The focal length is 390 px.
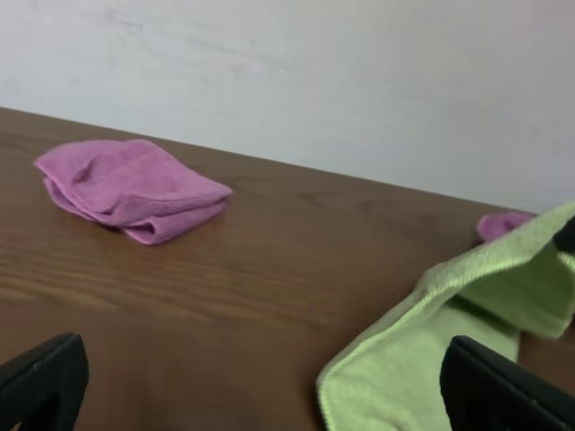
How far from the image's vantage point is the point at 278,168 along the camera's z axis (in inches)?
24.37

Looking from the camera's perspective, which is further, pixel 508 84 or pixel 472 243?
pixel 508 84

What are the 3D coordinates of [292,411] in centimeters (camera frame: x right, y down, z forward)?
(0.3, 13.9, 27.5)

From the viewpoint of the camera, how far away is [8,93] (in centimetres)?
54.7

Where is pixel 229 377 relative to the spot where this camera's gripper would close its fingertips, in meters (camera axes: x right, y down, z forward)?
(-0.035, 0.085, 0.187)

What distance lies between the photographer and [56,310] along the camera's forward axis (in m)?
0.283

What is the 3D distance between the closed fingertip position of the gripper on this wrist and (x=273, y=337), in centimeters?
24.3

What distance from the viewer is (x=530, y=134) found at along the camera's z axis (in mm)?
724

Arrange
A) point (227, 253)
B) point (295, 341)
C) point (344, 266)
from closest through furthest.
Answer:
1. point (295, 341)
2. point (227, 253)
3. point (344, 266)

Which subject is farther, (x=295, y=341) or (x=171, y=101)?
(x=171, y=101)

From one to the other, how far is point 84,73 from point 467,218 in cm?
64.7

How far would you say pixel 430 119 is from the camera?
0.679m

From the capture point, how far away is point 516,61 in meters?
0.657

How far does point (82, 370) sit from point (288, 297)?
11.39 inches

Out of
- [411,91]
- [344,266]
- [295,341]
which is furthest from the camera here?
[411,91]

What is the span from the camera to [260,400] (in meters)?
0.274

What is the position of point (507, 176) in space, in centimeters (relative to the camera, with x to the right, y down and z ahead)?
(41.1, -7.3, 75.7)

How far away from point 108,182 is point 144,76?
24.2 cm

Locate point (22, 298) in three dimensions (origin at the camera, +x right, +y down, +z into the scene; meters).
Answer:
(-0.203, 0.064, 0.282)

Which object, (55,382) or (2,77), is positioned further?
(2,77)

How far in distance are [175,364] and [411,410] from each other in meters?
0.179

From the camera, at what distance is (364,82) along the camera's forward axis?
632mm

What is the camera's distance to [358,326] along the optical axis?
36.9 cm

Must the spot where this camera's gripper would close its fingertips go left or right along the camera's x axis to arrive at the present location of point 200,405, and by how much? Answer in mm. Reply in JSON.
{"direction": "left", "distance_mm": 51}

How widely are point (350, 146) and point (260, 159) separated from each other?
16.1 centimetres

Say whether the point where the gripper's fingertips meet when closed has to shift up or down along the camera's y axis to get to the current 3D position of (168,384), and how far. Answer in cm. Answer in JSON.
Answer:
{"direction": "down", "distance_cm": 8.3}

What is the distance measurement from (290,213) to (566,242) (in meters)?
0.300
